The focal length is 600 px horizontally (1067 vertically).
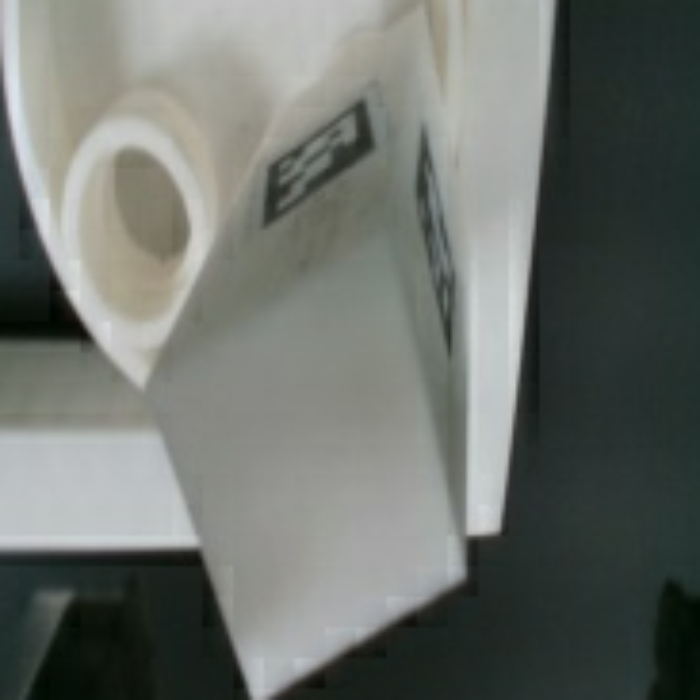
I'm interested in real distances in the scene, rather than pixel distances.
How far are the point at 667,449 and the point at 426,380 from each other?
15.4 centimetres

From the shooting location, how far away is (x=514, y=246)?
0.150 m

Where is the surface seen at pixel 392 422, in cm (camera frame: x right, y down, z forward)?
(0.6, 0.6, 8.5)

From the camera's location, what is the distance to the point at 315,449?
0.086 m

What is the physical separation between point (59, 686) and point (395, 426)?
0.045 meters

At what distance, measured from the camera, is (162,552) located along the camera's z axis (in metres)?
0.198

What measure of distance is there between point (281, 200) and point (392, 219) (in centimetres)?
2.7

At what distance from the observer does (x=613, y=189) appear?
7.05 inches

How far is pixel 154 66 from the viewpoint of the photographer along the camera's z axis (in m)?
0.152

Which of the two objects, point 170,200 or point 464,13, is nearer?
point 464,13

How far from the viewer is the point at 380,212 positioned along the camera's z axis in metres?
0.082

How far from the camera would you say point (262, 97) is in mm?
156

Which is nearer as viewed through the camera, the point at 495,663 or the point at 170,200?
the point at 170,200

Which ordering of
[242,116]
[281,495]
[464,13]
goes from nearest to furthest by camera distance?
[281,495] < [464,13] < [242,116]

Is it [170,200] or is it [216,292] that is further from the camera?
[170,200]

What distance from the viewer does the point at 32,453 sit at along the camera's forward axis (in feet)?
0.502

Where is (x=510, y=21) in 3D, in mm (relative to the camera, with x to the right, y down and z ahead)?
(36, -42, 135)

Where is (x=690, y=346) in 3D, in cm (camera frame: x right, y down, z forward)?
(11.0, -0.1, 19.5)

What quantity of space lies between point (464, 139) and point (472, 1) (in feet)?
0.058

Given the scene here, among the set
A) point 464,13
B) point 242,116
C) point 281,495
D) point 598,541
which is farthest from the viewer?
point 598,541

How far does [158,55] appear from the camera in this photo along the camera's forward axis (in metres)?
0.151

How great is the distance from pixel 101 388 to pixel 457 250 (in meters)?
0.098

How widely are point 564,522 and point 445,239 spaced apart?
0.113 meters
